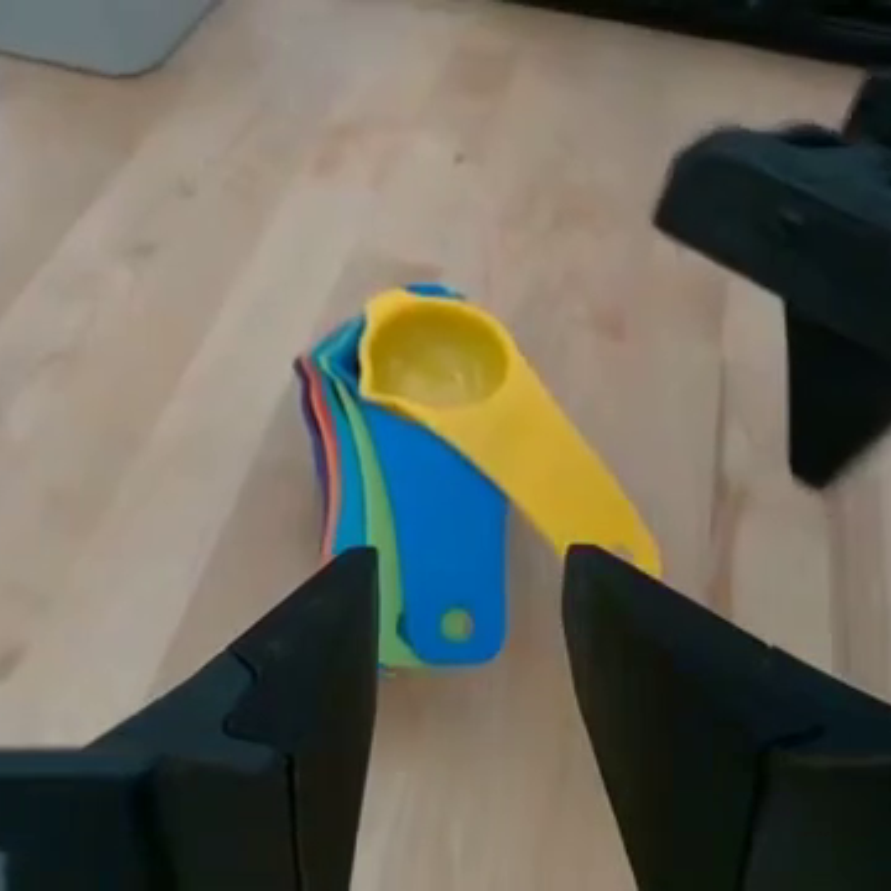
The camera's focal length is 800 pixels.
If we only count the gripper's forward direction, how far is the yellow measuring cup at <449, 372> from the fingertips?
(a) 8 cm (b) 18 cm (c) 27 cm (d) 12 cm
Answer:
b
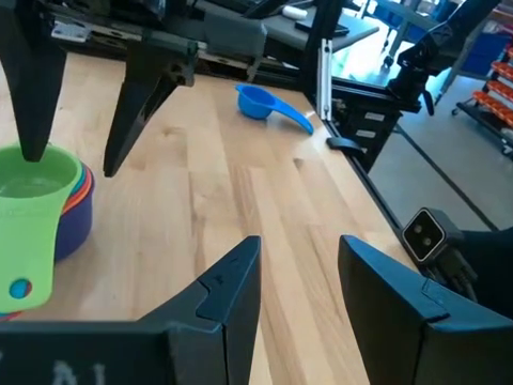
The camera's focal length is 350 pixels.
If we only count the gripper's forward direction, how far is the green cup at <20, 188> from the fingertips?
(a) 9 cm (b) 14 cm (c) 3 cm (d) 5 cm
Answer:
b
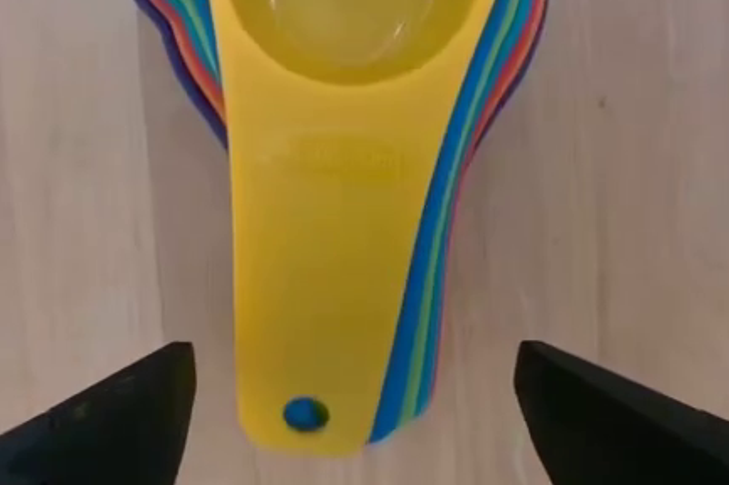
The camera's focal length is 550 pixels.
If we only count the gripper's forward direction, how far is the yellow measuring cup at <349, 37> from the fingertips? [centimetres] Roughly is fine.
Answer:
2 cm
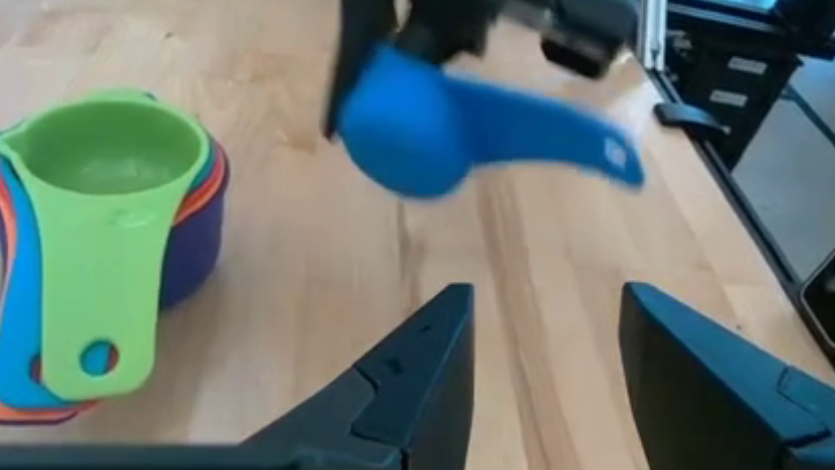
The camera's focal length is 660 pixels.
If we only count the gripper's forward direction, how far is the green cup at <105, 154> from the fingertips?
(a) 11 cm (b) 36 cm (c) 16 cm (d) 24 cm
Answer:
c
